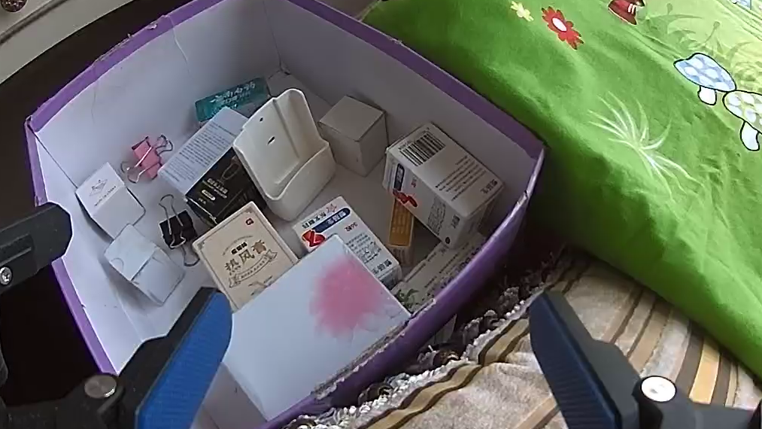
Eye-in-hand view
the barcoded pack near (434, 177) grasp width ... 7.1cm
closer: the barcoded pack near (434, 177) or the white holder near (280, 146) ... The barcoded pack
